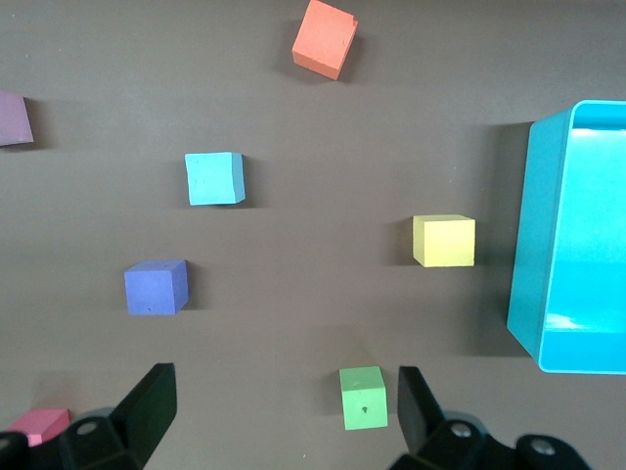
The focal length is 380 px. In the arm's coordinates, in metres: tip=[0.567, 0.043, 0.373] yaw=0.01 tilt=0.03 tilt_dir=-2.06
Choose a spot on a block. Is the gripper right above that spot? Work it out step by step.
Block: pixel (327, 31)
Going straight down, the gripper lands at: (309, 240)
Error right in the image ~ 0.026 m
Error up in the image ~ 0.253 m
Image right, in the arm's axes = (cos(yaw), sin(yaw)) = (cos(0.01), sin(0.01)) = (1.000, 0.010)
Image up, in the arm's axes = (-sin(yaw), cos(yaw)) = (-0.010, 1.000)
Move = error right * image right + error up * image up = 0.026 * (1.000, 0.010) + 0.253 * (-0.010, 1.000) = (0.023, 0.253) m
Goal = tip + move = (0.567, 0.043) + (0.023, 0.253) = (0.590, 0.296) m
Distance to move = sqrt(0.023**2 + 0.253**2) = 0.254 m
Lined up (within 0.02 m)? 0.254 >= 0.02, so no
